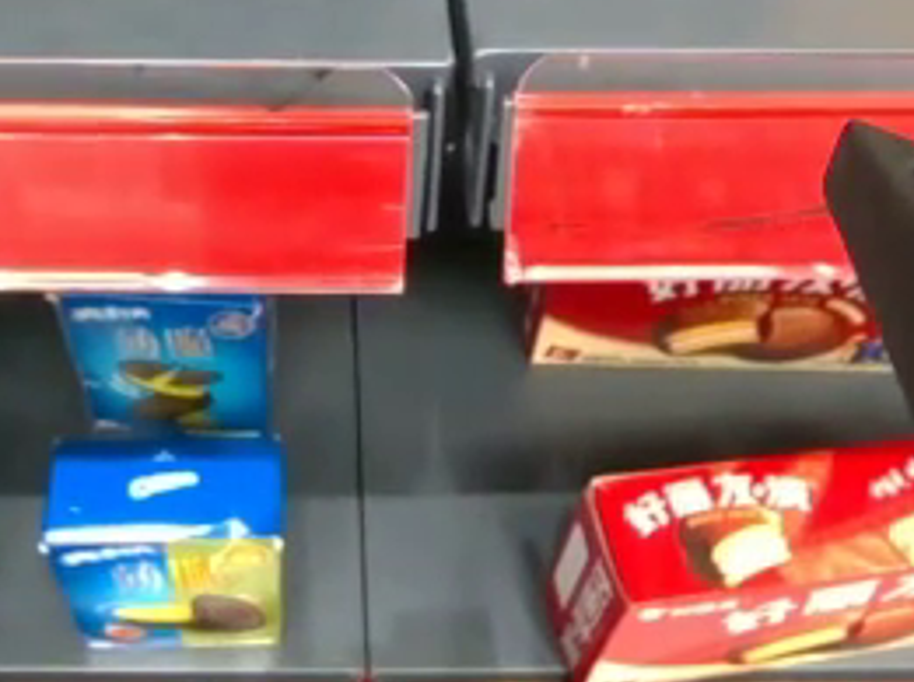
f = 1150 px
Give me the depth of the red wafer box at (761, 561).
=> Roughly 0.463 m.
How far should the jaws open to grab the blue pack at (162, 519)?
=> Roughly 0.095 m.
Can you measure the blue pack at (162, 519) to the red wafer box at (761, 561)?
=> Roughly 0.243 m.
